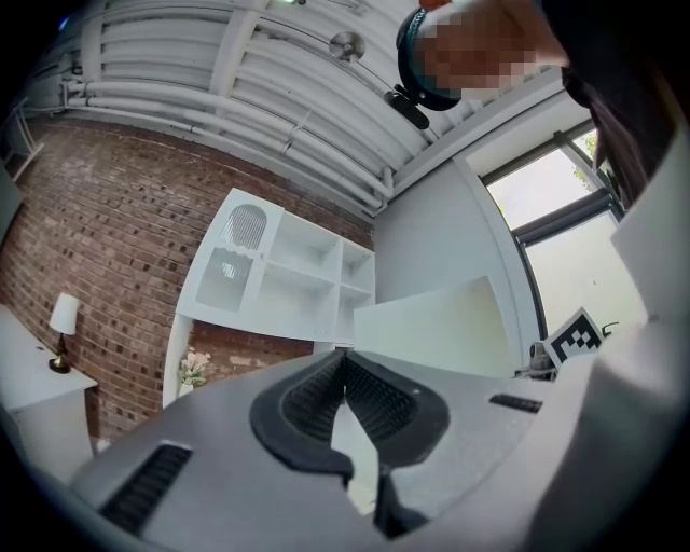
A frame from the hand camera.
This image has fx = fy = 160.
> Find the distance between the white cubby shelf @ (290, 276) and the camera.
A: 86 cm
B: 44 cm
A
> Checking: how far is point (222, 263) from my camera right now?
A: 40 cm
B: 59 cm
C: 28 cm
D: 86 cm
B
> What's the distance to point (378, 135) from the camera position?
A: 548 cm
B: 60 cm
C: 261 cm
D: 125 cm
D
